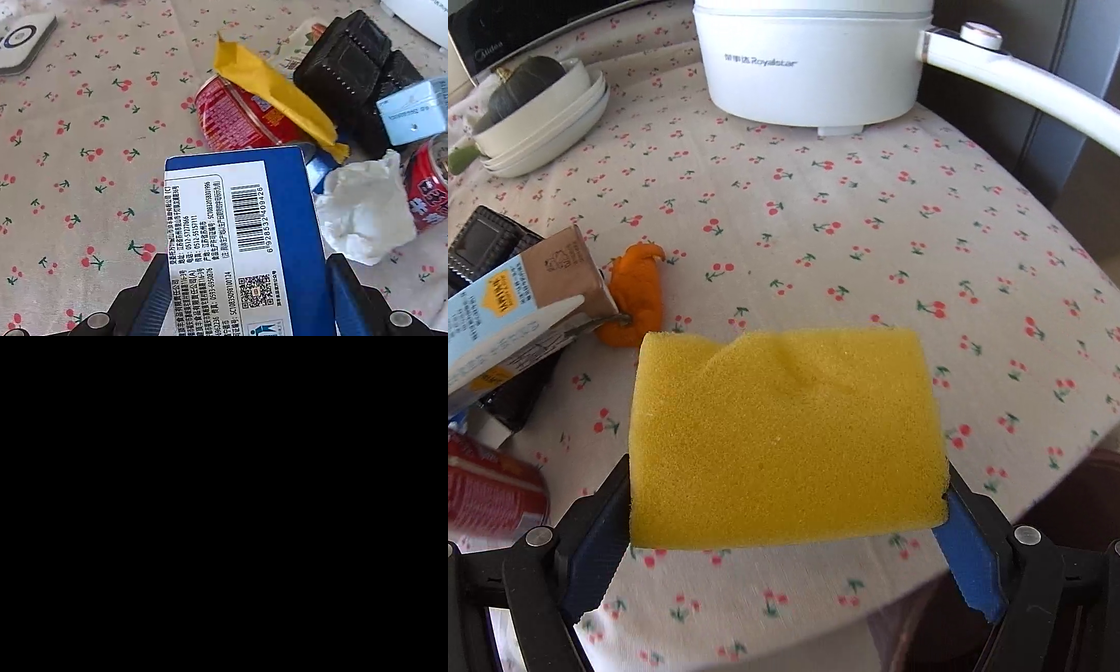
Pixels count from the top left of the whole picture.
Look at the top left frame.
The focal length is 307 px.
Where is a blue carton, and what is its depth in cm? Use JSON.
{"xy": [249, 269], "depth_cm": 10.3}
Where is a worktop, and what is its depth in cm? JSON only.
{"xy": [71, 144], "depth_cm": 20.9}
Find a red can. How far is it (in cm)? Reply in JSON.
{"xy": [444, 184], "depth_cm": 15.3}
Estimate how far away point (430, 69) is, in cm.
35.6
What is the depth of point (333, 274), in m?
0.10
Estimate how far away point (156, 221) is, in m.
0.20
